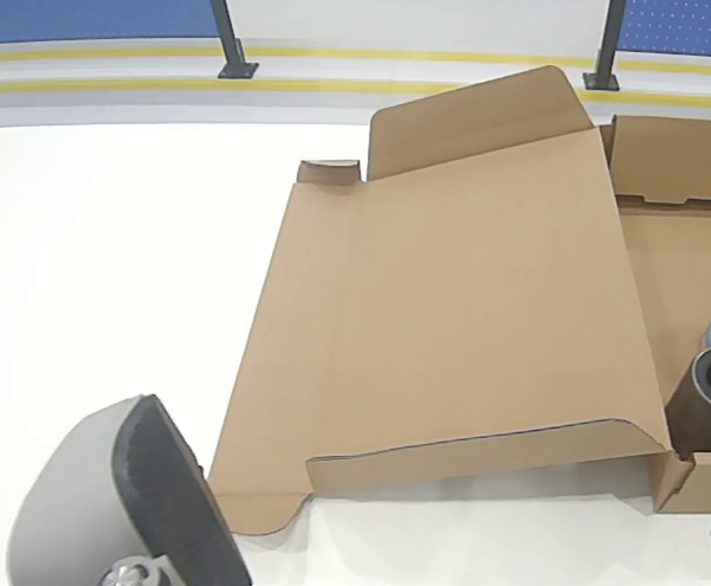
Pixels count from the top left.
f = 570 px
more distant: pixel 464,574 or pixel 55,221	pixel 55,221
depth diff pixel 135,98 - pixel 322,137 (meters)	1.985
pixel 438,554 distance to camera (meters)	0.302
pixel 75,113 camera range (meters)	2.567
viewer distance to pixel 582,333 (meters)	0.330
